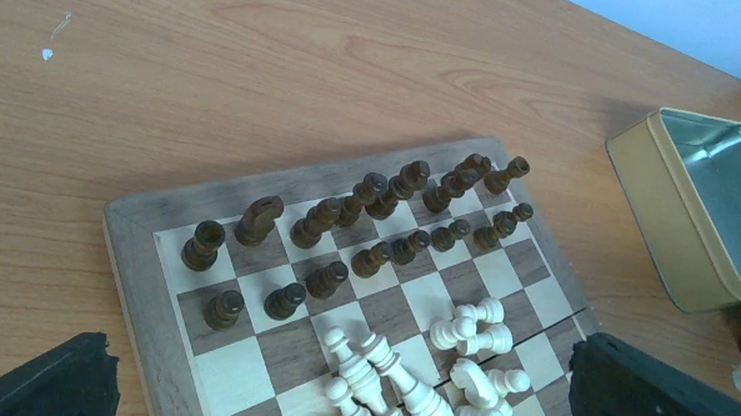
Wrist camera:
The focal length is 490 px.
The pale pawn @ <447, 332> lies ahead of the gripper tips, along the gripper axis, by fourteen centimetres.
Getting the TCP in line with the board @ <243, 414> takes five centimetres to the left and eleven centimetres down.
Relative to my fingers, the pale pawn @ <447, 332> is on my right.
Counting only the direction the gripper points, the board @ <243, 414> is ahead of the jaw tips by eight centimetres.
